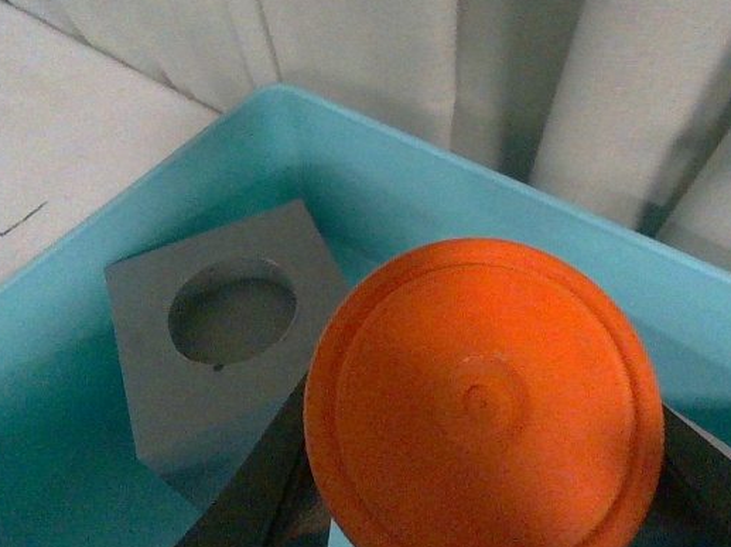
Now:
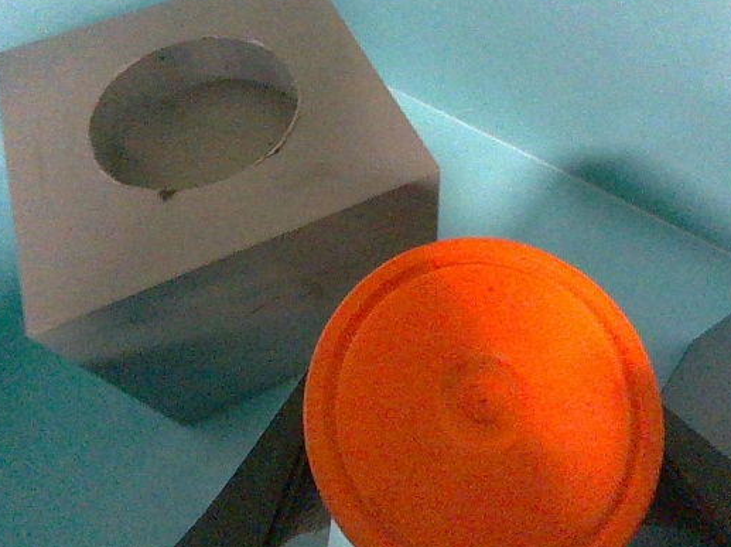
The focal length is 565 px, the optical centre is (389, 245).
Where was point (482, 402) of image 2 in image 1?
moved
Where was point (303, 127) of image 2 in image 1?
[301, 322]
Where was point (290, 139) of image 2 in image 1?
[293, 330]
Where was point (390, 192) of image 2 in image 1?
hidden
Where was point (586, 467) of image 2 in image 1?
moved
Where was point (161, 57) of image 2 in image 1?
[211, 269]
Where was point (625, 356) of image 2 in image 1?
moved
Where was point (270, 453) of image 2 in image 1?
on the gripper
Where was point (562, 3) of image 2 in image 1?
[468, 228]
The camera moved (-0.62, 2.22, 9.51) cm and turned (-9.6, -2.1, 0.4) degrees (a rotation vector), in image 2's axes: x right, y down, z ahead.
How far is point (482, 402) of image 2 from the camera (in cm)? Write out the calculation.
Same point in image 1: it moved, so can't triangulate
Depth by eye: about 7.3 cm
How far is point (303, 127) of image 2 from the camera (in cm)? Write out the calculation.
Same point in image 1: (301, 322)
Lens distortion: small
Corrected for the turn = (301, 322) rotated by (9.6, 2.1, -0.4) degrees = (323, 227)
Shift in y = 227 - 127 = 100 px
Pixels from centre = 227 - 245 = -18 px
Depth = (focal length * move down - pixels from centre * move ahead) / shift = (565 * 2.22 - (-18) * 9.51) / 100 = (1254.3 - (-171.18)) / 100 = 1425.48 / 100 = 14.3 cm
